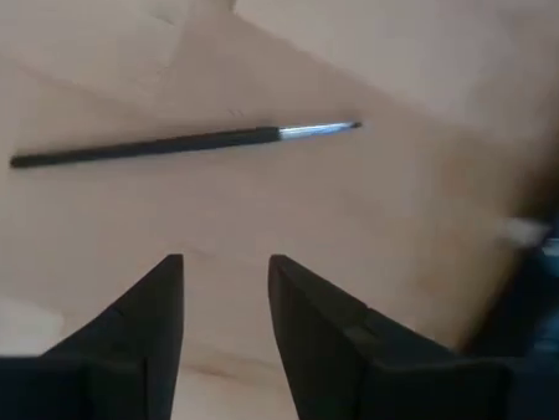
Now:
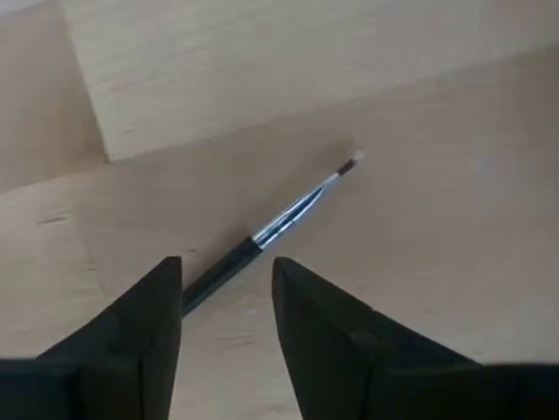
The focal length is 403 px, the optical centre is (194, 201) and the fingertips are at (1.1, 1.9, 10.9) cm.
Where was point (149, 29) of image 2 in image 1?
out of view
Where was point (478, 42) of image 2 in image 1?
[454, 105]
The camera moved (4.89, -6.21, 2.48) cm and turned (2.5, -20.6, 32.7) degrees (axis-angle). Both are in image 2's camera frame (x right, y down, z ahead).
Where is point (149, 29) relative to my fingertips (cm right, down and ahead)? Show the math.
In image 1: out of view, so can't triangulate
Depth by eye ≈ 10.5 cm
Right of the camera = (x - centre x) × depth / focal length = (149 - 194) × 10.5 / 403 = -1.2 cm
Down from the camera = (y - centre y) × depth / focal length = (29 - 201) × 10.5 / 403 = -4.5 cm
Offset = (right, down, depth) - fingertips = (-1.2, -4.5, 10.5) - (1.1, 1.9, 10.9) = (-2.3, -6.4, -0.4) cm
Between the fingers? no
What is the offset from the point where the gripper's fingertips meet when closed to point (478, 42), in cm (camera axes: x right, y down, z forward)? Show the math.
In image 1: (454, 105)
Lens distortion: small
With the camera's turn undone = (454, 105) rotated by (-2.5, 20.6, -32.7) degrees = (577, -118)
Disparity in y = -118 - 42 = -160 px
Pixels from centre = -118 - 201 = -319 px
Depth = (focal length × move down - pixels from centre × move ahead) / disparity = (403 × (-6.21) - (-319) × 2.48) / (-160) = (-2502.63 - (-791.12)) / (-160) = -1711.51 / (-160) = 10.7 cm
Right of the camera ≈ 7.7 cm
Down from the camera ≈ -4.3 cm
Offset = (right, down, depth) - fingertips = (7.7, -4.3, 10.7) - (1.1, 1.9, 10.9) = (6.6, -6.2, -0.2) cm
Between the fingers? no
